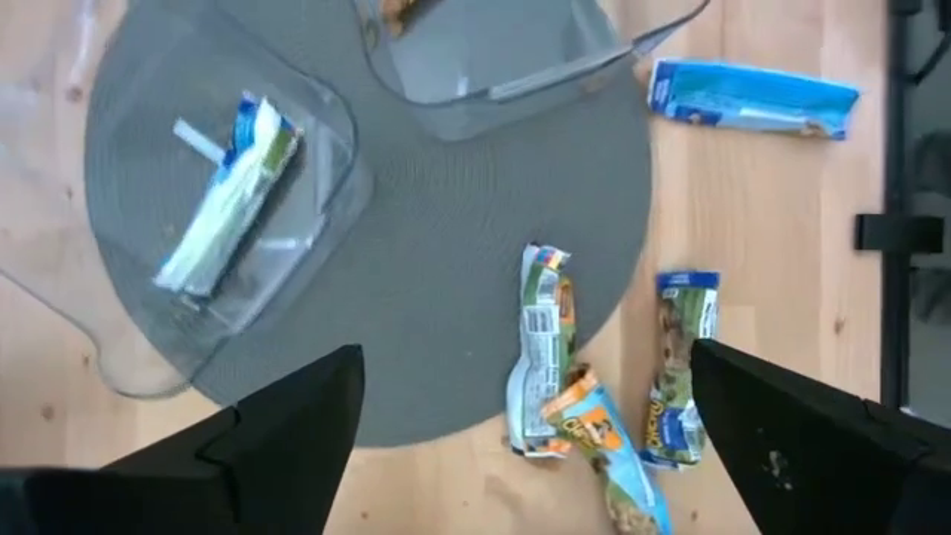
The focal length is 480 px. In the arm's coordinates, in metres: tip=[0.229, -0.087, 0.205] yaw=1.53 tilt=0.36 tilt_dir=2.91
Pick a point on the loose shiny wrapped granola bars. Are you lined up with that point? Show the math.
Loose shiny wrapped granola bars: at (543, 357)
Where the gripper would land: (473, 303)
Error right in the image ≈ 0.042 m
Error up in the image ≈ -0.033 m
Image right, in the arm's axes = (cos(yaw), sin(yaw)) = (cos(1.53), sin(1.53)) = (0.041, 0.999)
Image up, in the arm's axes = (-sin(yaw), cos(yaw)) = (-0.999, 0.041)
Move = error right * image right + error up * image up = 0.042 * (0.041, 0.999) + (-0.033) * (-0.999, 0.041) = (0.035, 0.041) m
Target = tip + move = (0.229, -0.087) + (0.035, 0.041) = (0.264, -0.046) m
Length of the move = sqrt(0.035^2 + 0.041^2) = 0.054 m
Lined up (within 0.02 m)? 0.054 >= 0.02, so no
